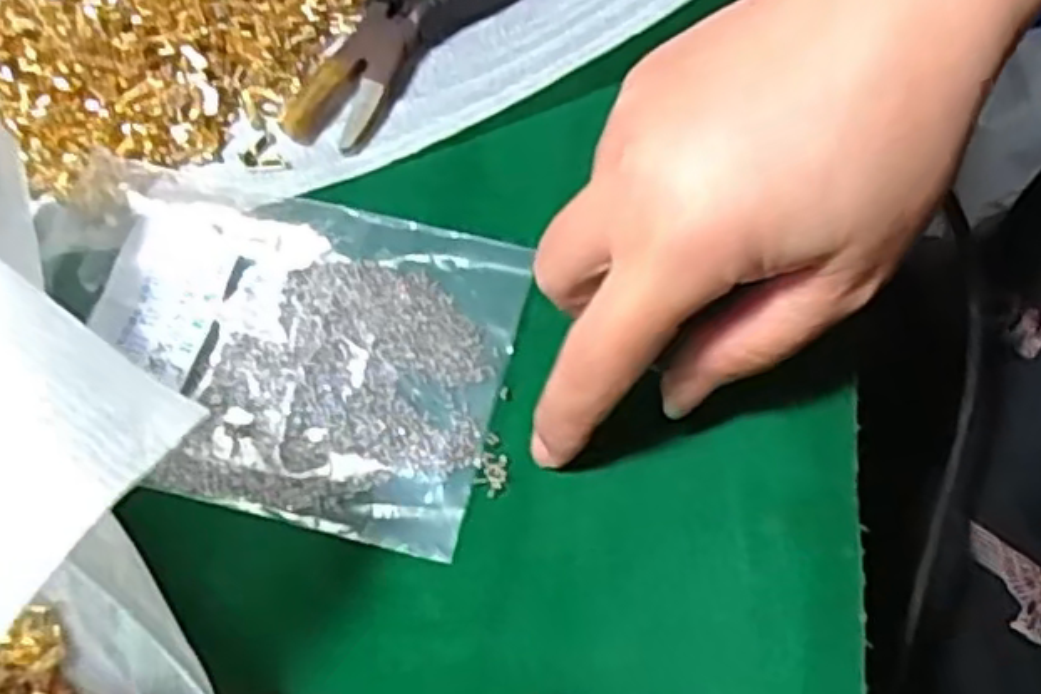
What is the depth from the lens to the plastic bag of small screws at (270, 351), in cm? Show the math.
Edges: (35, 218), (515, 345)
Physical span parallel to the image plane ≈ 13.9 cm
Apparent span = √((515 - 35)² + (345 - 218)²) = 497 px
Focal length ≈ 990 px
Distance from the camera = focal length × physical span / apparent span = 990 × 13.9 / 497 = 27.7 cm
